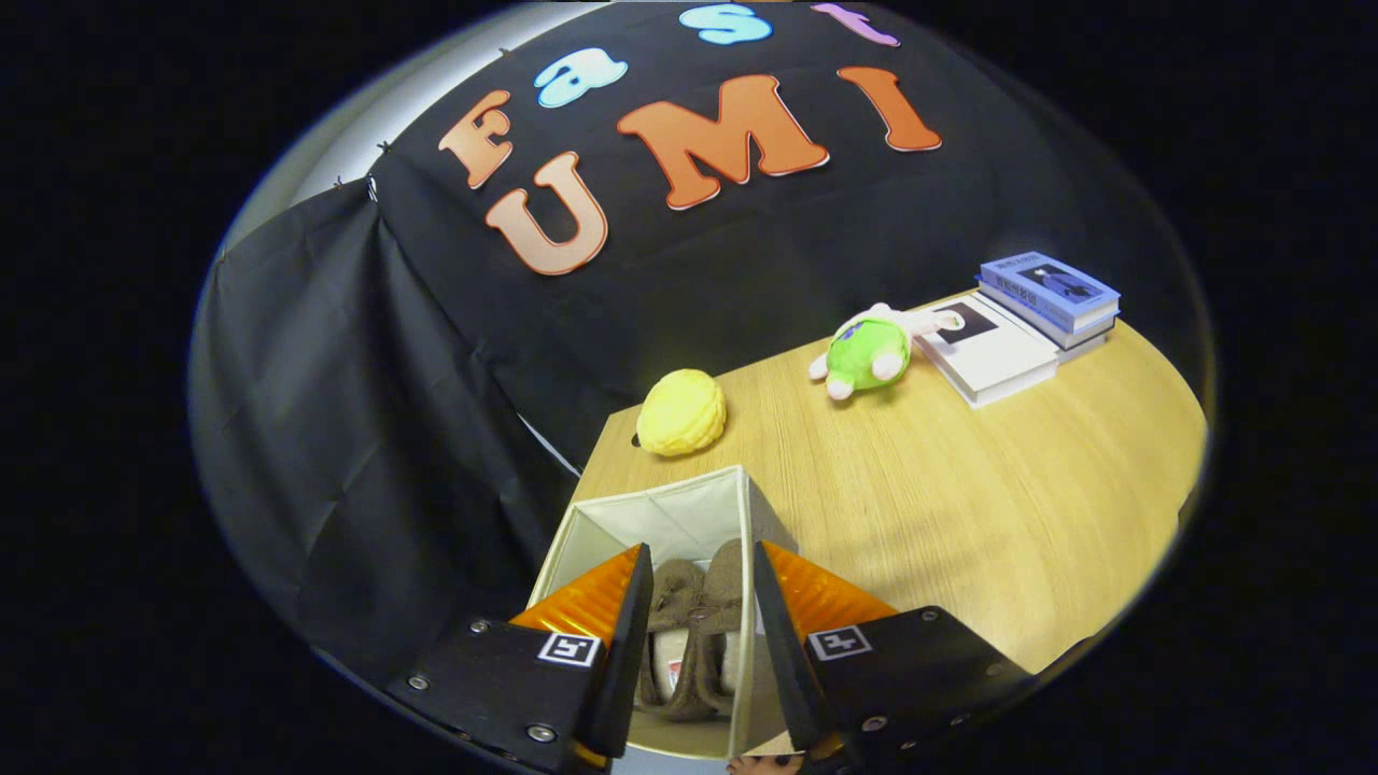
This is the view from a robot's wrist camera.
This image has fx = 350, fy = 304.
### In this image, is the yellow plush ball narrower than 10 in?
Yep.

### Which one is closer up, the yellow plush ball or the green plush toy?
green plush toy

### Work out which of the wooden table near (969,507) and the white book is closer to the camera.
wooden table

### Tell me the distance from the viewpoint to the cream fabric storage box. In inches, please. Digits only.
11.1

